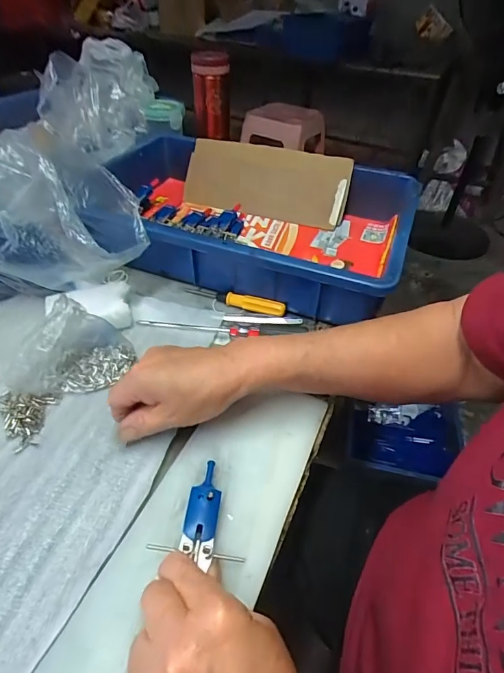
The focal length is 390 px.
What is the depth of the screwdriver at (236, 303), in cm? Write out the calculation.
Edges: (185, 289), (286, 312)
True span across the line of sight ≈ 11.7 cm
Span in the image = sqrt((286 - 185)^2 + (312 - 289)^2) = 104 px
Depth = focal length * true span / span in the image = 390 * 11.7 / 104 = 43.9 cm
